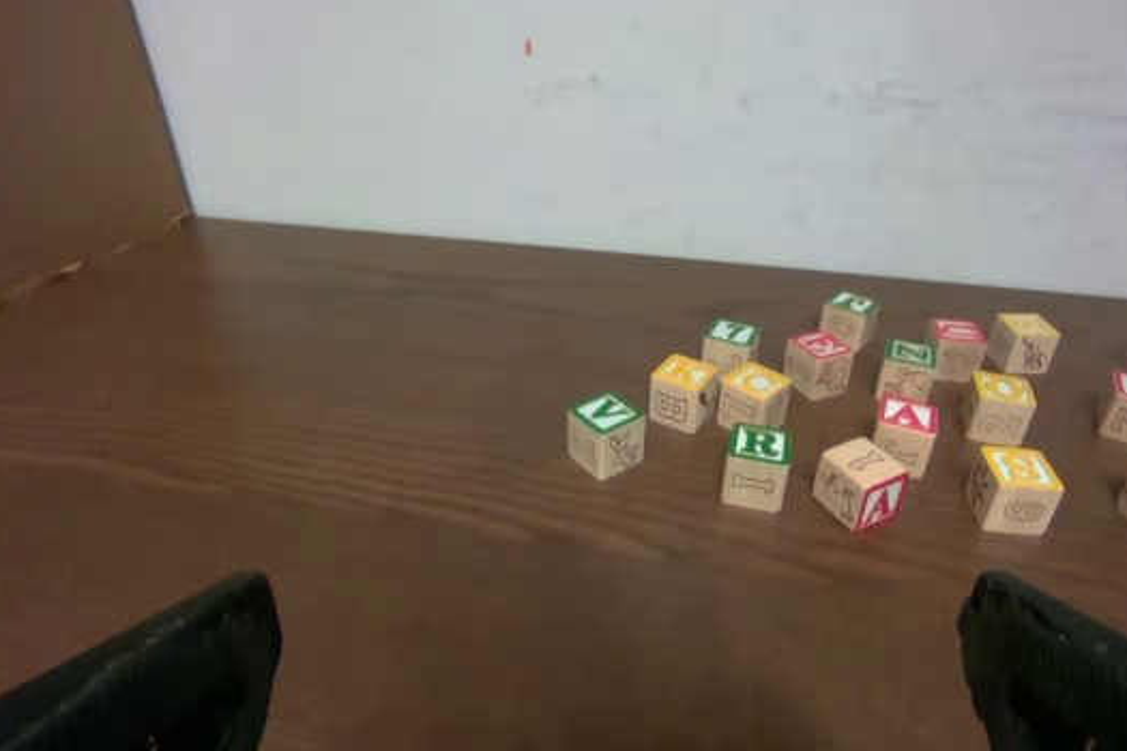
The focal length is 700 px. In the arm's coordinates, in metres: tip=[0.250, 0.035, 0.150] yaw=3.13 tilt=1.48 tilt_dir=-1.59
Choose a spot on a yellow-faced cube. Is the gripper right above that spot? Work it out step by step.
Yellow-faced cube: pixel (999, 404)
Where the gripper would land: below the image
Error right in the image: about 0.217 m
Error up in the image: about 0.253 m
Image right, in the arm's axes = (cos(yaw), sin(yaw)) = (cos(3.13), sin(3.13)) = (-1.000, 0.012)
Image up, in the arm's axes = (-sin(yaw), cos(yaw)) = (-0.012, -1.000)
Move = error right * image right + error up * image up = 0.217 * (-1.000, 0.012) + 0.253 * (-0.012, -1.000) = (-0.220, -0.250) m
Target = tip + move = (0.250, 0.035) + (-0.220, -0.250) = (0.030, -0.215) m
Distance to move = sqrt((-0.220)^2 + (-0.250)^2) = 0.333 m
Lined up (within 0.02 m)? 0.333 >= 0.02, so no
